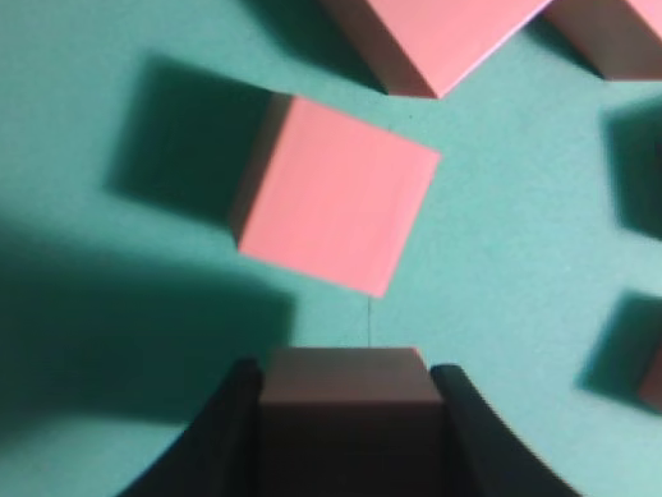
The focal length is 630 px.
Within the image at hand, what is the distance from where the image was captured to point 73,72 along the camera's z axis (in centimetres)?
12.6

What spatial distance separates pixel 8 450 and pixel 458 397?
100 millimetres

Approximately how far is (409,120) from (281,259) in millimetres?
52

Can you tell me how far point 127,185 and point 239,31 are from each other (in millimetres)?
40

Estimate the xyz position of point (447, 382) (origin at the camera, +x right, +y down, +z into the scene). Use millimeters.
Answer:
(20, 23, 108)

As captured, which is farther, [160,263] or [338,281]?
[160,263]

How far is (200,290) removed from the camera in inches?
5.59

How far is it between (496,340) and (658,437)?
64 mm

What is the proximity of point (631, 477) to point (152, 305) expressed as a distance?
0.477 feet

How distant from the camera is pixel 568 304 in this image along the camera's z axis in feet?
0.545

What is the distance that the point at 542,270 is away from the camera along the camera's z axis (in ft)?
0.531

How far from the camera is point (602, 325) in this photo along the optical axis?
0.558 feet

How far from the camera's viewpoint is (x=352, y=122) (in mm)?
111

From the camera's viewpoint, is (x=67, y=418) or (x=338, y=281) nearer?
(x=338, y=281)

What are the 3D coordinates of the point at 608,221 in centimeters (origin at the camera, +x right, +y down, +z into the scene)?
(7.3, -0.7, 16.3)

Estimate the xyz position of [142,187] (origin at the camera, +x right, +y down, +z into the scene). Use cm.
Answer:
(-4.0, -1.3, 13.4)

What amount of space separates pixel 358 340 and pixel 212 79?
2.75 inches

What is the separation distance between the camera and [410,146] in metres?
0.114

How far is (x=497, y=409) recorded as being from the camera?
169 mm

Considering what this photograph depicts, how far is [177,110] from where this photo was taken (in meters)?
0.132

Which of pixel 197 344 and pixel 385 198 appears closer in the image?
pixel 385 198
